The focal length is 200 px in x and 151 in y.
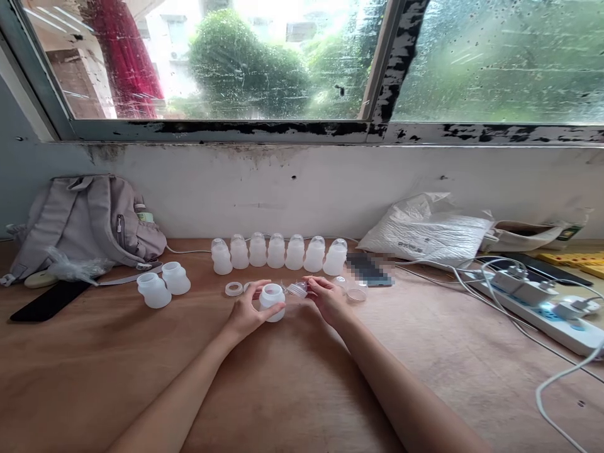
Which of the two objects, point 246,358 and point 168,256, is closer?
point 246,358

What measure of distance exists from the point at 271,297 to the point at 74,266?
523mm

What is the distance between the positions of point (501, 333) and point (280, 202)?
2.036ft

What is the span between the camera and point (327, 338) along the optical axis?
1.281ft

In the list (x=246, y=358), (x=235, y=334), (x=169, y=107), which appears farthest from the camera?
(x=169, y=107)

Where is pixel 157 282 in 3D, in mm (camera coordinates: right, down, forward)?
(-303, 157, 367)

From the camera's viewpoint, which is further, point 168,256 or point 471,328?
point 168,256

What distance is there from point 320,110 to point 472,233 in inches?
24.68

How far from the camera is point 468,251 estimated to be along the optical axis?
625 mm

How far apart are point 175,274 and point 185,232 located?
1.036ft

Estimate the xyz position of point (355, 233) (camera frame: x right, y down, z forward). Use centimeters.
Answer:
(18.8, 3.4, 78.5)

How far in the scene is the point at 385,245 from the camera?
2.198 feet

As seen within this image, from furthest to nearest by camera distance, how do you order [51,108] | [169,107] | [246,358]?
[169,107] → [51,108] → [246,358]

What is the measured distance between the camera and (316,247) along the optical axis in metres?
0.539

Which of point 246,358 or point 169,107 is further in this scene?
point 169,107

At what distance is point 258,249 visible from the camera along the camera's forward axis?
1.747 ft

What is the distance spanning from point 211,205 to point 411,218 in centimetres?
68.1

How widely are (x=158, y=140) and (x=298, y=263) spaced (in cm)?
63.6

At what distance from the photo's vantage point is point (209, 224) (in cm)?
66.3

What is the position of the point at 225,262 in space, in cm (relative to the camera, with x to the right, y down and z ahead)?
(-20.4, 12.9, 50.2)

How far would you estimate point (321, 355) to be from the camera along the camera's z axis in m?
0.357

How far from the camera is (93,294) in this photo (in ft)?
1.309

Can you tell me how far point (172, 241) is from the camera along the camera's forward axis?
0.680m
